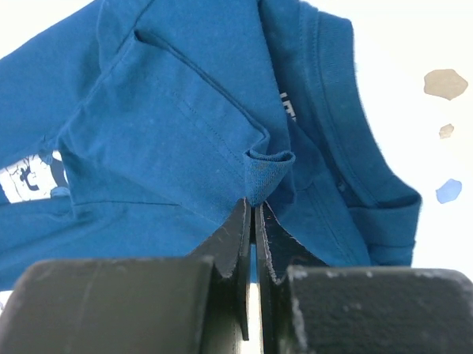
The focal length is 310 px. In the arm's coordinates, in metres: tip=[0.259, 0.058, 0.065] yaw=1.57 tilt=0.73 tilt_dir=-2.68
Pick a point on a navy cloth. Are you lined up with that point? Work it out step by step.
Navy cloth: at (153, 88)
Spot straight below the gripper: (285, 179)
Error right in the image: about -0.076 m
Error up in the image: about 0.056 m
Image right, in the arm's axes = (cos(yaw), sin(yaw)) = (cos(1.57), sin(1.57)) = (0.001, 1.000)
Image up, in the arm's axes = (-sin(yaw), cos(yaw)) = (-1.000, 0.001)
Move = error right * image right + error up * image up = -0.076 * (0.001, 1.000) + 0.056 * (-1.000, 0.001) = (-0.056, -0.076) m
New position = tip + move = (0.259, 0.058) + (-0.056, -0.076) = (0.203, -0.018) m
Length of the move = sqrt((-0.056)^2 + (-0.076)^2) = 0.094 m
Lined up (within 0.02 m)? 0.094 >= 0.02, so no
